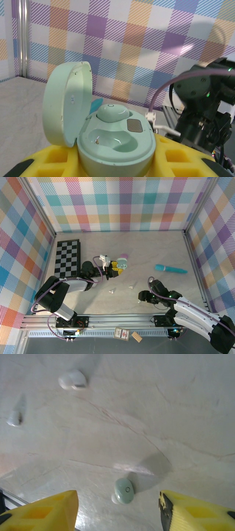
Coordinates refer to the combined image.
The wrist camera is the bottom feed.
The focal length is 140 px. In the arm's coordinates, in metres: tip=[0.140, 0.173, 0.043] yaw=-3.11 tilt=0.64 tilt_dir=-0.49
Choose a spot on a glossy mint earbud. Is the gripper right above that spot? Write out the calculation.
Glossy mint earbud: pixel (124, 490)
Where the gripper would land: (139, 479)
Gap right in the picture ≈ -0.009 m
Gap up in the picture ≈ -0.008 m
Picture right, in the arm's axes = (cos(yaw), sin(yaw)) = (cos(-3.11), sin(-3.11)) = (-1.000, -0.032)
Picture up, in the arm's axes = (-sin(yaw), cos(yaw)) = (0.032, -1.000)
Move = gap right × picture right + gap up × picture up = -0.009 × (-1.000, -0.032) + (-0.008) × (0.032, -1.000) = (0.009, 0.008) m
Target = tip + move = (0.140, 0.173) + (0.009, 0.008) = (0.149, 0.181) m
Distance to move = √(0.009² + 0.008²) = 0.012 m
Lined up (within 0.02 m)? 0.012 < 0.02, so yes
